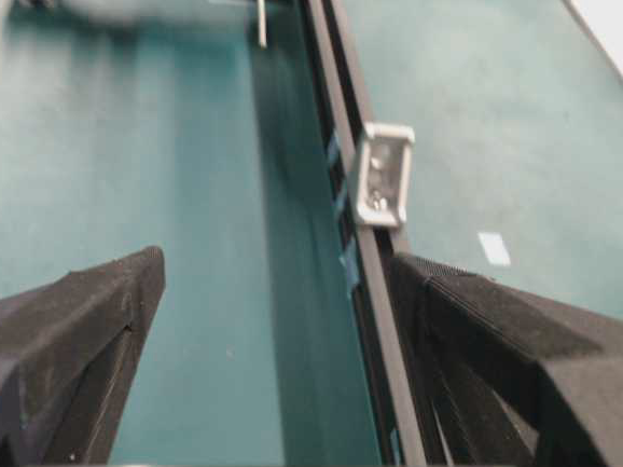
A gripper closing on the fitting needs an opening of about 0.022 m.
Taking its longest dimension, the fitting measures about 0.038 m.
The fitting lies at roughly 0.268 m from the camera.
